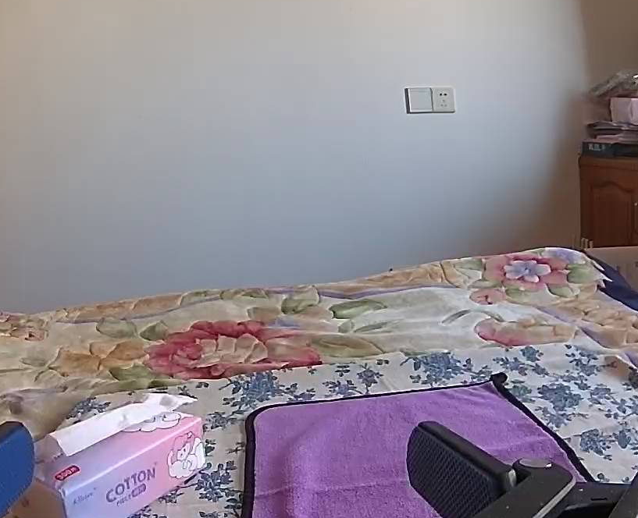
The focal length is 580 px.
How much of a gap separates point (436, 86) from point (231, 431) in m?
1.589

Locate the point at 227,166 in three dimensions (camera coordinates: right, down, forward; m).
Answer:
(-0.286, -0.296, 1.825)

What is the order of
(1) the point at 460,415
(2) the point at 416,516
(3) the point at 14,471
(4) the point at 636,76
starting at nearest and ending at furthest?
(3) the point at 14,471
(2) the point at 416,516
(1) the point at 460,415
(4) the point at 636,76

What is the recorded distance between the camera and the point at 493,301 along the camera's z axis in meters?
1.045

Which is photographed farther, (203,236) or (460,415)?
(203,236)

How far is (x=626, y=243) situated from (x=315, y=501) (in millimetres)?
1693

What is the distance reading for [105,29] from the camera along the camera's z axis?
1678 millimetres

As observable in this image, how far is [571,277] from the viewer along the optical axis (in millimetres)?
1107

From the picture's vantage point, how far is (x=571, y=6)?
189.2 centimetres

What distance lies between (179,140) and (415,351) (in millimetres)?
1229

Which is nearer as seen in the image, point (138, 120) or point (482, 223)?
point (138, 120)

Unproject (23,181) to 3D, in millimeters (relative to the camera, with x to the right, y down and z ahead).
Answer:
(-960, -268, 1723)

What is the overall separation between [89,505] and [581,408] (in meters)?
0.487

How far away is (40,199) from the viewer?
1.744 metres

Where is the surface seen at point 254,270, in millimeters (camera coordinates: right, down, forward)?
(-211, 37, 1897)

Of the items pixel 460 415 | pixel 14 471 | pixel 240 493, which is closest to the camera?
pixel 14 471

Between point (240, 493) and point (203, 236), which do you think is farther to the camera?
point (203, 236)

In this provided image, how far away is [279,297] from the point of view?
42.83 inches

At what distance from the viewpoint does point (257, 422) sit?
0.577 metres

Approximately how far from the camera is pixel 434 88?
1.880 metres

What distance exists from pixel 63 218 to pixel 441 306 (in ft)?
4.289

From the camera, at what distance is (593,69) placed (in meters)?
1.943

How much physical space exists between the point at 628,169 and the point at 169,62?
1519mm
